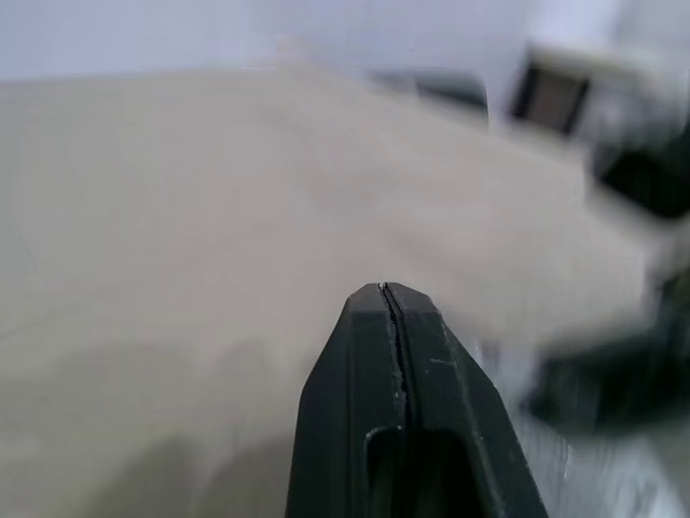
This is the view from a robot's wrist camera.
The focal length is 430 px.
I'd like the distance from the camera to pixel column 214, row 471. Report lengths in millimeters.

155 millimeters

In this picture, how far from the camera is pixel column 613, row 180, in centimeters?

14.3 centimeters

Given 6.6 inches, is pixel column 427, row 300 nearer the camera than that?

Yes

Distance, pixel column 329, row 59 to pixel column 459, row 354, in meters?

0.826 meters

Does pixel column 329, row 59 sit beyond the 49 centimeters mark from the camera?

Yes

